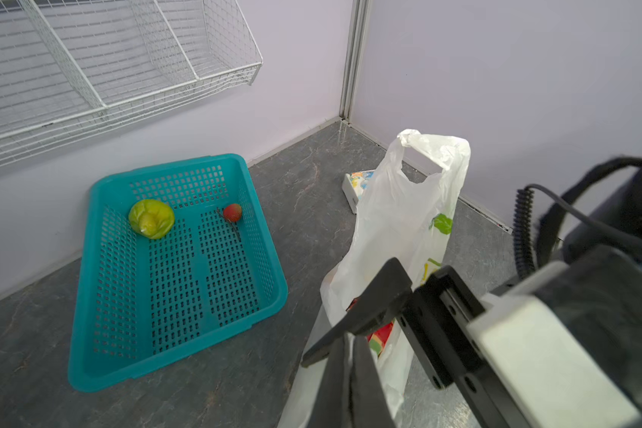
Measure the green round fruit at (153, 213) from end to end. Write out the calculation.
Physical size ≈ 7.2 cm
Edges: (143, 236), (159, 200)
Size in the image = √((159 - 143)² + (236 - 200)²) = 39 px
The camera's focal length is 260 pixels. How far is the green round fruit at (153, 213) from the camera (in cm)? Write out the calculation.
Depth = focal length × physical size / size in the image = 260 × 7.2 / 39 = 48.0 cm
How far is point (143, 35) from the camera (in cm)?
41.1
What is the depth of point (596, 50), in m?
0.483
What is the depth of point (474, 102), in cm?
65.3
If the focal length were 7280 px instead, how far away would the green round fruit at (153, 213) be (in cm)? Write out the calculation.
Depth = focal length × physical size / size in the image = 7280 × 7.2 / 39 = 1344.0 cm
